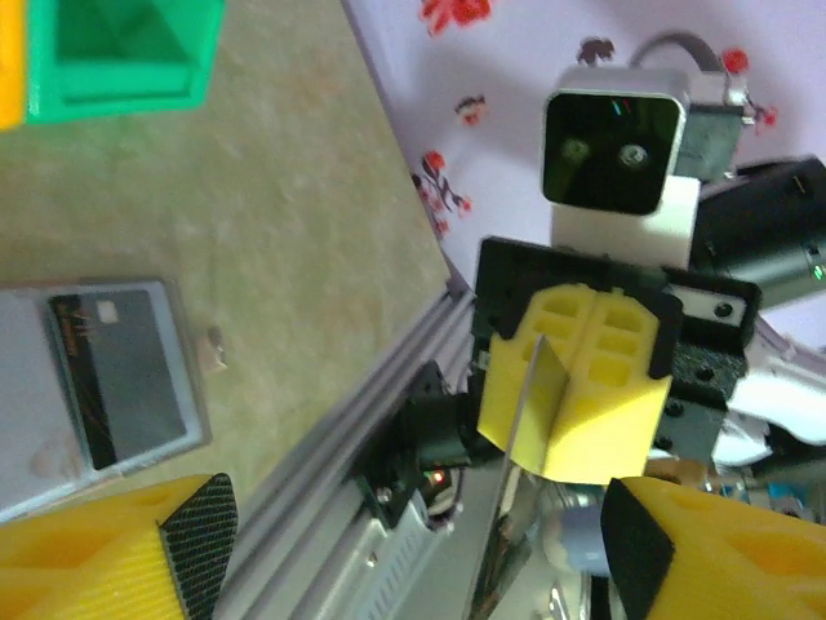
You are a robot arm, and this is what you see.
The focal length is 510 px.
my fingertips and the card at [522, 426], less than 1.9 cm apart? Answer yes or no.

no

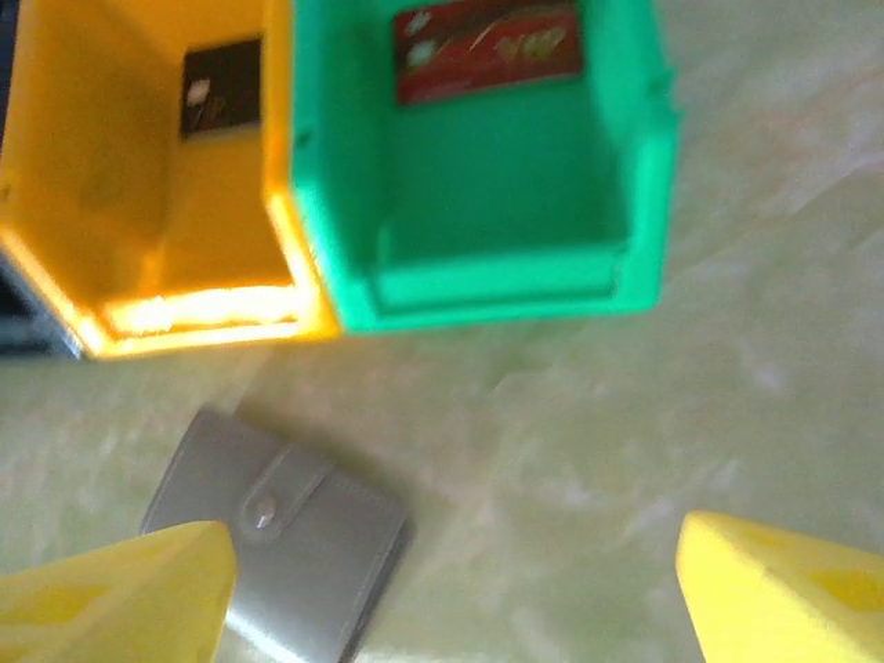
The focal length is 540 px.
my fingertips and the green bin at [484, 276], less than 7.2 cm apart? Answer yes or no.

no

